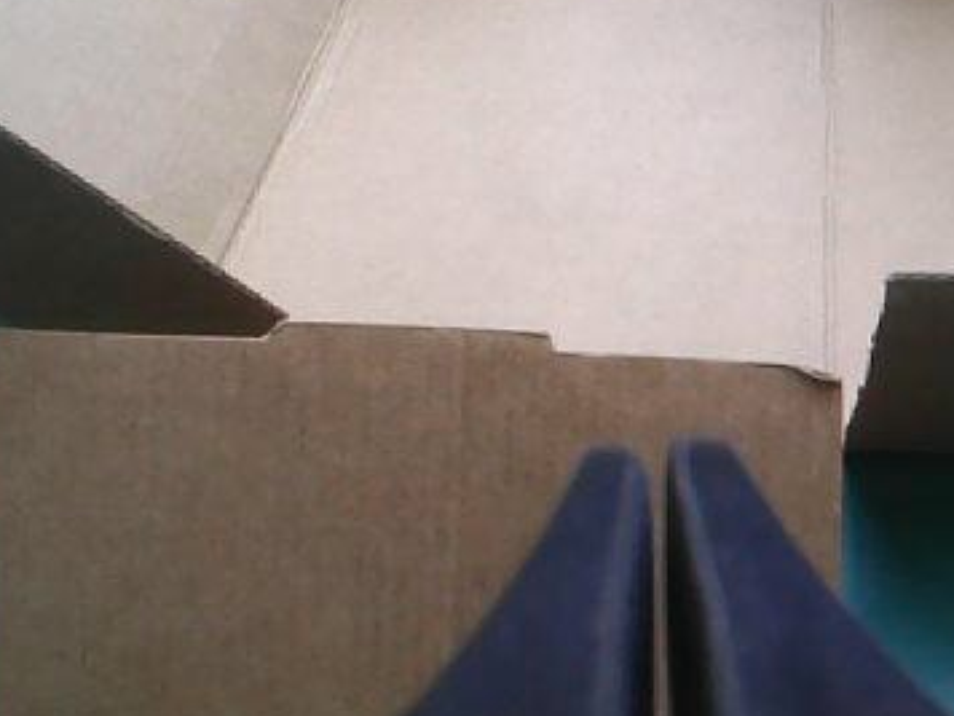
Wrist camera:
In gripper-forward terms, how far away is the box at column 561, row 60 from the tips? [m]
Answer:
~0.332 m
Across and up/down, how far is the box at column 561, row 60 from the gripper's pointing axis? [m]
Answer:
0.027 m to the left and 0.044 m down
